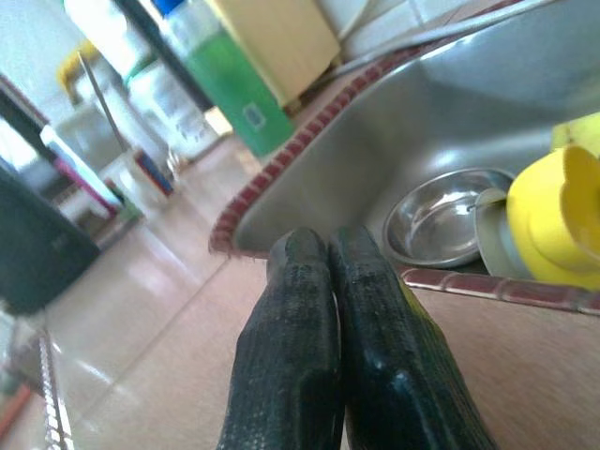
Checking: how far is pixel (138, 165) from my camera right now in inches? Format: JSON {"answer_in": 20.7}
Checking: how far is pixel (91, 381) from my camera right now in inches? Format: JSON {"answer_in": 9.9}
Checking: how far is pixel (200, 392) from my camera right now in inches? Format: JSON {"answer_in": 6.8}
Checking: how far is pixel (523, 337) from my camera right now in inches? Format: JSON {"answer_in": 4.1}
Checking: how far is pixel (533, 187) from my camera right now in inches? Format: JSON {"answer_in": 9.3}
